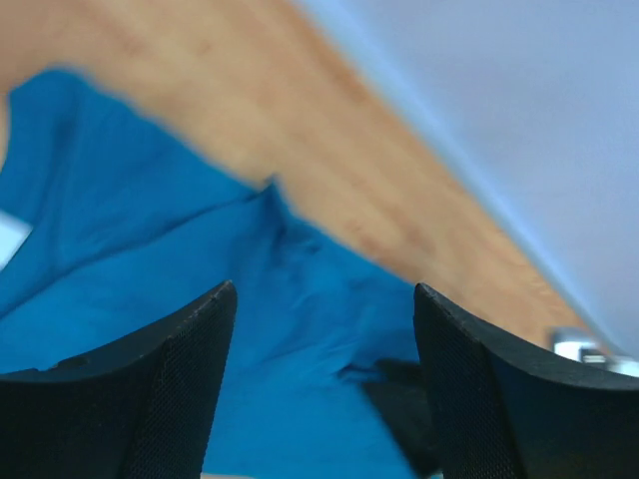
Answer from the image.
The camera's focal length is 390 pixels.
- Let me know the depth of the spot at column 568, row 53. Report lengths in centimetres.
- approx. 30.1 centimetres
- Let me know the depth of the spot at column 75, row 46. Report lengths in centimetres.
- approx. 23.4 centimetres
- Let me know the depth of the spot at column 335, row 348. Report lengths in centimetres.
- approx. 34.8 centimetres
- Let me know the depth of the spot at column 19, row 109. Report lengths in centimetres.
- approx. 21.5 centimetres
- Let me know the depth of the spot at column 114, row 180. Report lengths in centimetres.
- approx. 24.4 centimetres
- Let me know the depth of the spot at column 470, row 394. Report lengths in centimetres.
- approx. 9.2 centimetres
